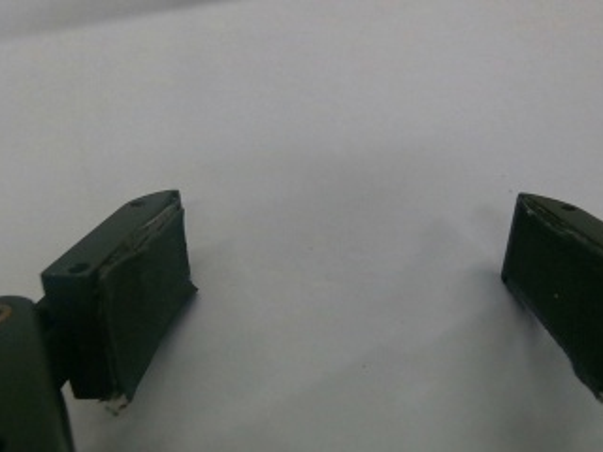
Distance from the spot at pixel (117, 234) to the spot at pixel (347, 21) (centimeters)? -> I'd say 13.5 centimetres.
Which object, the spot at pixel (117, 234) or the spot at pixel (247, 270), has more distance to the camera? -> It would be the spot at pixel (247, 270).
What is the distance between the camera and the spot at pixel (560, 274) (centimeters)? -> Maybe 6.8 centimetres.
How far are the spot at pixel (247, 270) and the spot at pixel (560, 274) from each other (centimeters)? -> They're about 7.1 centimetres apart.
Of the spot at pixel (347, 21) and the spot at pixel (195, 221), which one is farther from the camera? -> The more distant is the spot at pixel (347, 21).
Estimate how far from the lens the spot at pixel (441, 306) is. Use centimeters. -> About 10.2 centimetres.
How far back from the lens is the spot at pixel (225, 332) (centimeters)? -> 9.9 centimetres.
